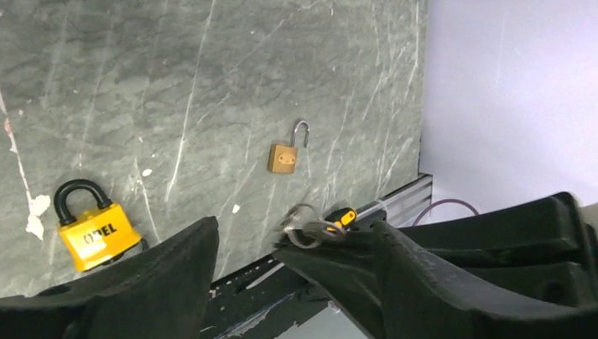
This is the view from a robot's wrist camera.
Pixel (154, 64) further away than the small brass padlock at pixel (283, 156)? No
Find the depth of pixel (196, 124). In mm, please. It's roughly 343mm from the lens.
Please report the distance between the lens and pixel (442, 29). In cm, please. Somewhere near 66.6cm.
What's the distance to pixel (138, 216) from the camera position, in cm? About 31.6cm from the camera.
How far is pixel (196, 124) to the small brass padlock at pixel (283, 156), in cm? My estimate is 11.0cm.
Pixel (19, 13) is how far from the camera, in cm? Its depth is about 24.0cm.
